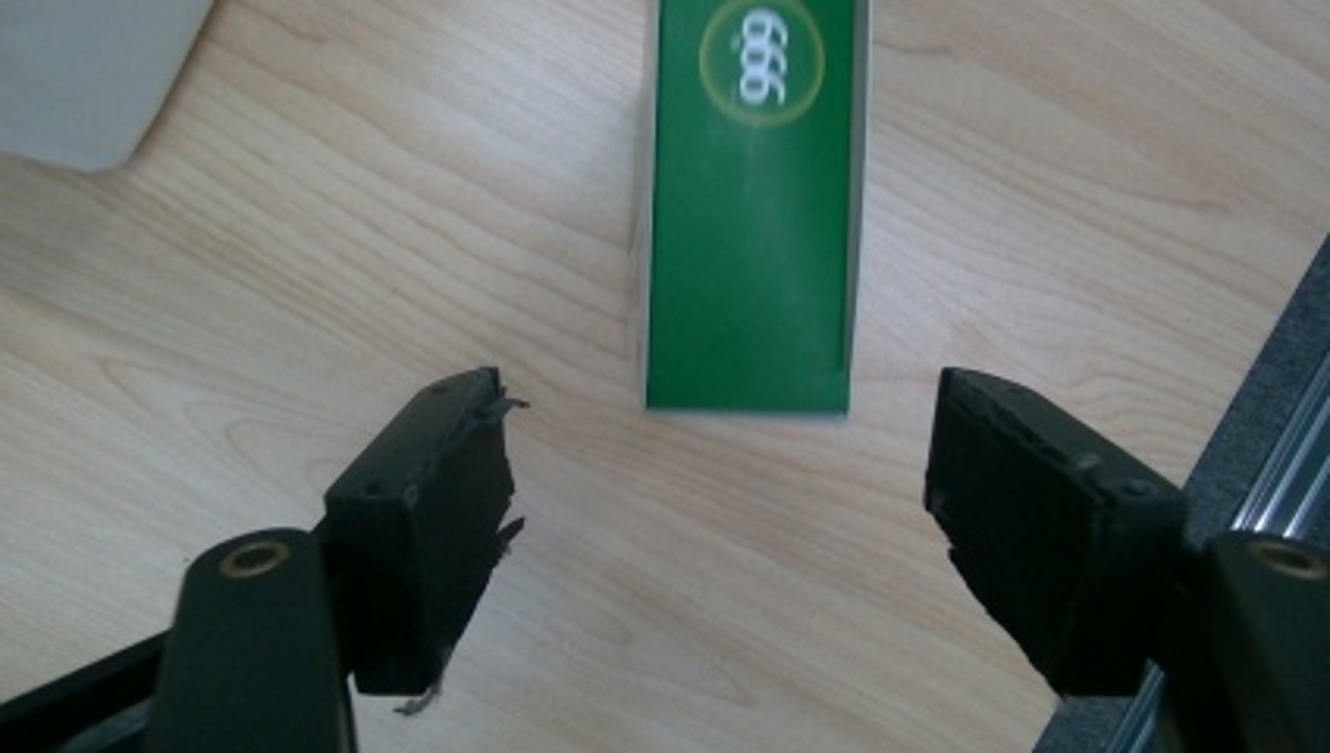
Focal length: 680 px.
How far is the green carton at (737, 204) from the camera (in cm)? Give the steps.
True span ≈ 2.9 cm
Opposite edges: (641, 201), (861, 210)
Span in pixels = sqrt((861 - 641)^2 + (210 - 201)^2) = 220 px
Depth = focal length * true span / span in pixels = 680 * 2.9 / 220 = 9.0 cm
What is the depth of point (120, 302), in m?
0.223
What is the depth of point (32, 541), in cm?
22.7
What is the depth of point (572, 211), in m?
0.225
